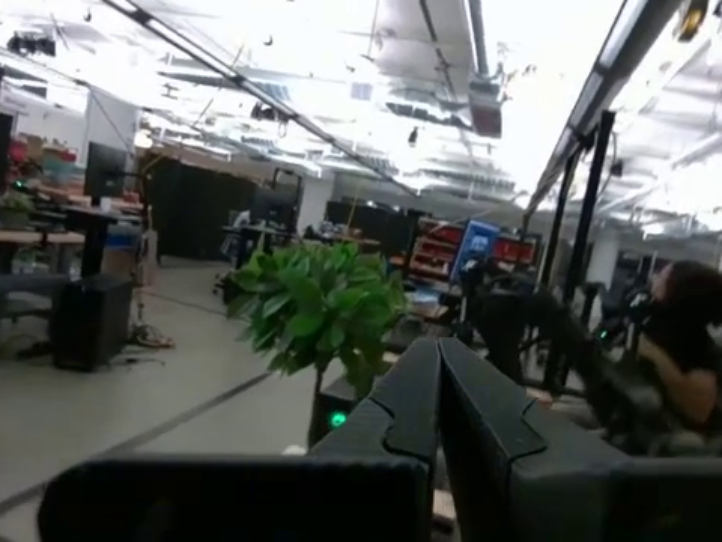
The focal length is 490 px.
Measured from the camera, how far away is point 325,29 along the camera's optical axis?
4.22m

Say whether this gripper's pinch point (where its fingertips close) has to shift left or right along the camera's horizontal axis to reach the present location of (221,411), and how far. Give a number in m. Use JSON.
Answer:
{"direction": "left", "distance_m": 0.915}

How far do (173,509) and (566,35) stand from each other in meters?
3.97

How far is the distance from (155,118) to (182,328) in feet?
7.88

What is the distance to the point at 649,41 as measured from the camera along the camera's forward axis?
194.5 centimetres

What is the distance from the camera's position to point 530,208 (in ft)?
16.66

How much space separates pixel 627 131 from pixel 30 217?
5.00 meters

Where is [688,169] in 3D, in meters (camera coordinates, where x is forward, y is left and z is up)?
(4.384, -3.109, 0.967)

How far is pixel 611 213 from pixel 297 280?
491.5 centimetres

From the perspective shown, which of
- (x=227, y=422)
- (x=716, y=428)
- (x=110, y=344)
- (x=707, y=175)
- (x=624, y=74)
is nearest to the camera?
(x=716, y=428)

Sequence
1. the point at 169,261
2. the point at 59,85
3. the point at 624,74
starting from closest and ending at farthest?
the point at 624,74
the point at 59,85
the point at 169,261

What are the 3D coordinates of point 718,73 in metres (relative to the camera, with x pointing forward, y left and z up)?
(3.233, -2.519, 1.398)

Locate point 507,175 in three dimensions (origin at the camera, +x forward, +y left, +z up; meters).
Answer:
(5.058, -1.554, 1.010)

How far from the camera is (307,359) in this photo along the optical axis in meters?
0.56

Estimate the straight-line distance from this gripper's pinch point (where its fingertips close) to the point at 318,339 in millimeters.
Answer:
444

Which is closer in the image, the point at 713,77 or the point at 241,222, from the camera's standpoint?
the point at 713,77

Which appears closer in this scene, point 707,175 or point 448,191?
point 707,175

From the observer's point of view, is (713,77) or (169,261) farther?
(169,261)

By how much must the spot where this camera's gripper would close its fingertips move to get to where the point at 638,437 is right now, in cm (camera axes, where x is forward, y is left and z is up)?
(41.6, -29.6, -16.9)

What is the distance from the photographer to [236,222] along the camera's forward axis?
578.6 centimetres

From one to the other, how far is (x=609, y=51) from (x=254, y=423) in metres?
2.85

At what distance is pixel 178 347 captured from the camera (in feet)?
14.20

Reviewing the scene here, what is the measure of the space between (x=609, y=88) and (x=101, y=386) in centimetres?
354.4

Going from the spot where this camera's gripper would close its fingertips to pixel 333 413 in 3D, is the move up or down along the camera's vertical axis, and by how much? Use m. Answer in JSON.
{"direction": "down", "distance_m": 0.643}

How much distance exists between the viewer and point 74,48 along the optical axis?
16.565 feet

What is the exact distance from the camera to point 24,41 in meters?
4.91

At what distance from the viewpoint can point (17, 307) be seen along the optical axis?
391.4 cm
